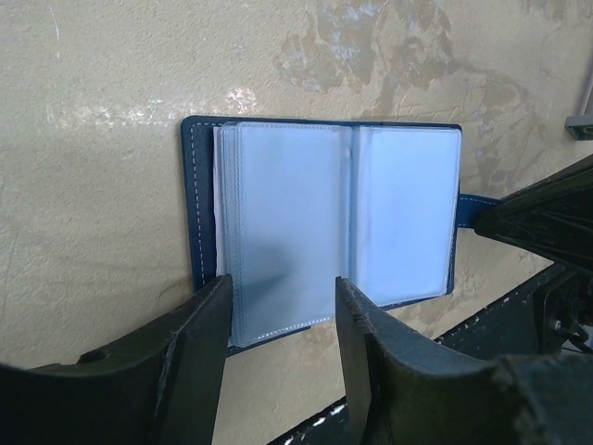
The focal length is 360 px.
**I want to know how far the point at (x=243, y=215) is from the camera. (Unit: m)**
0.150 m

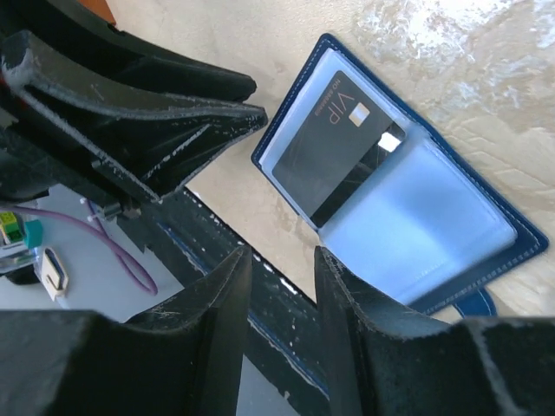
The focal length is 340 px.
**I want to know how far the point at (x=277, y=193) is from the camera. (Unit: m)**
0.256 m

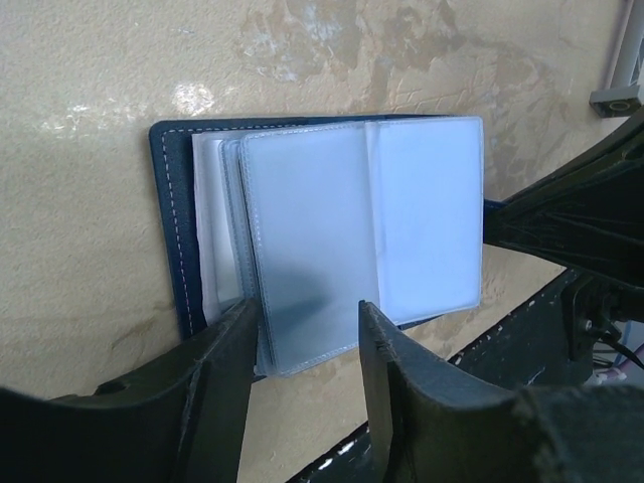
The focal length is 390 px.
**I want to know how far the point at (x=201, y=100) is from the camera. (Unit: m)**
0.134 m

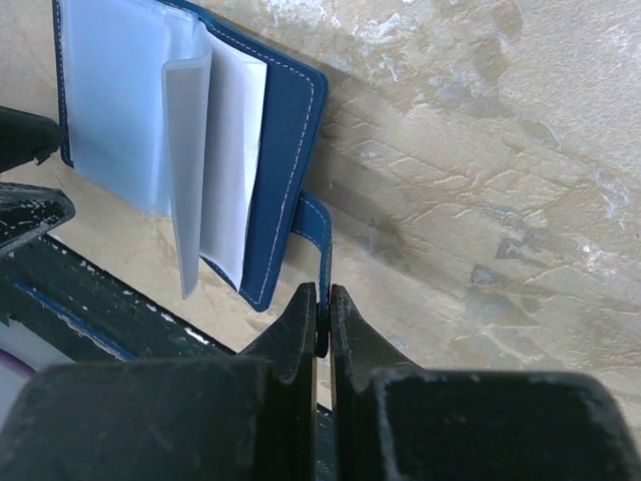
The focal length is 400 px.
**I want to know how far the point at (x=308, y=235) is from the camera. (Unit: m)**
0.158 m

